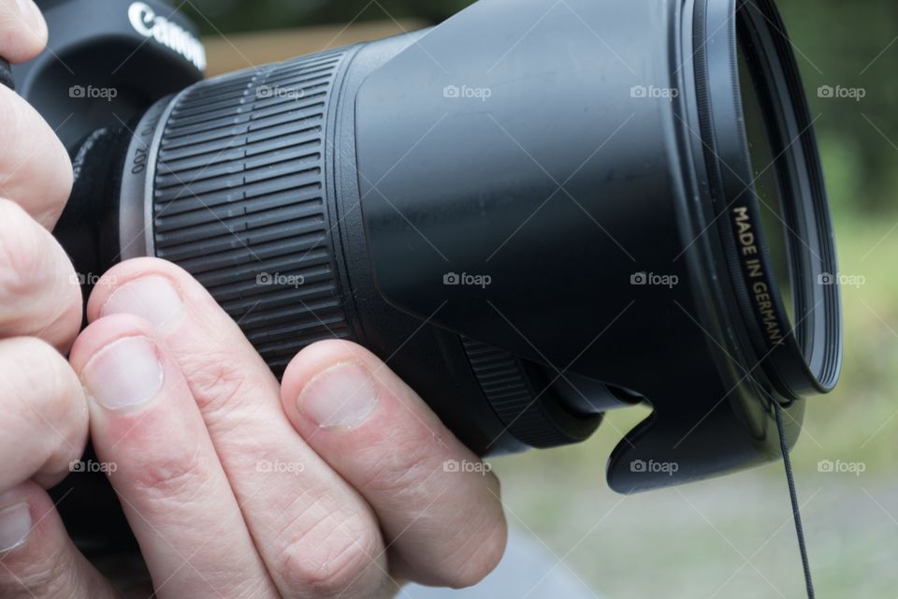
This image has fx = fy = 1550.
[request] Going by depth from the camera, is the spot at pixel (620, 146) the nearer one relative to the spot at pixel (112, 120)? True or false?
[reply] True
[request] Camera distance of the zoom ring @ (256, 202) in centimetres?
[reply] Approx. 31.5 cm
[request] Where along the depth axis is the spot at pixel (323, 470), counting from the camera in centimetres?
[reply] Approx. 32.2 cm
